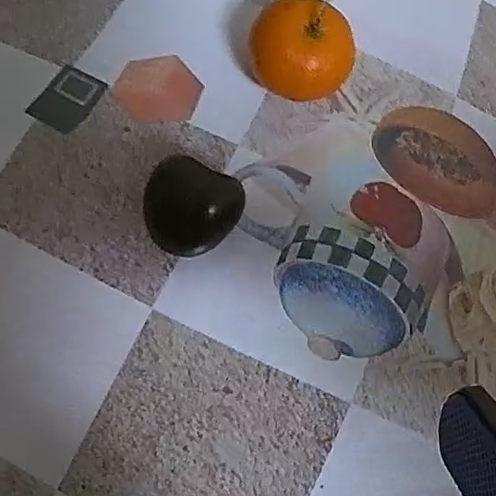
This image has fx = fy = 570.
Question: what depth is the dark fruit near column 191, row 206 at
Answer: Approximately 15.9 cm.

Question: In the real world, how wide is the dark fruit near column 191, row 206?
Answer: It measures about 2.7 cm.

